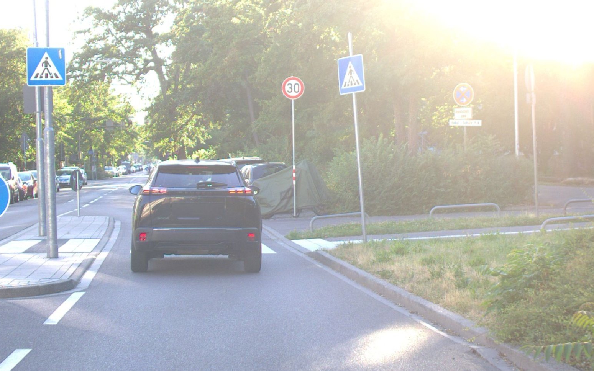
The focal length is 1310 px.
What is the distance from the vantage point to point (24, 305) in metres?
13.0

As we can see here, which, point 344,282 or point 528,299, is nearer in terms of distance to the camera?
point 528,299

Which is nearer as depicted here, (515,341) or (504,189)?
(515,341)

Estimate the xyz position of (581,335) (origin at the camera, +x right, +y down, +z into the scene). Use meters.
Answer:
(1.92, 1.01, 8.88)

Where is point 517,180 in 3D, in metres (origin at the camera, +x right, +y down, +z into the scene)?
(5.83, -0.12, 34.65)

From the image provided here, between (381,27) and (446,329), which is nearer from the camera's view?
(446,329)

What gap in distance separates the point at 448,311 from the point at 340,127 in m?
32.3

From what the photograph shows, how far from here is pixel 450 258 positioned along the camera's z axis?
56.0ft

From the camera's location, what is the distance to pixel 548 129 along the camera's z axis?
212 feet

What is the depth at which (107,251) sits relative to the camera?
21.4 meters

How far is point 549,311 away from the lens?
31.0 ft

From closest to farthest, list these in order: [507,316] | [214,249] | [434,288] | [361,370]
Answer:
[361,370] → [507,316] → [434,288] → [214,249]

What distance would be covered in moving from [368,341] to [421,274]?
4948 mm

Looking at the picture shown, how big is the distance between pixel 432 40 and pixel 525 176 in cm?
443

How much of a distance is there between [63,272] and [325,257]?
487 centimetres

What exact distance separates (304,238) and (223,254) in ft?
27.4

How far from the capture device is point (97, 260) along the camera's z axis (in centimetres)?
1961

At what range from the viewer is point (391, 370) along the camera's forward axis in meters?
9.12

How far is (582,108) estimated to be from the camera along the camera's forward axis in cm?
6468

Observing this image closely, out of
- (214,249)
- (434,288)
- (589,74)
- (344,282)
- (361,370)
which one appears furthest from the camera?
(589,74)

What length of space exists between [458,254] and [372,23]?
16517 millimetres

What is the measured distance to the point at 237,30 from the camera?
1884 inches

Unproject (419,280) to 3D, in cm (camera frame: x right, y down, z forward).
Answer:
(139, 107, 1498)
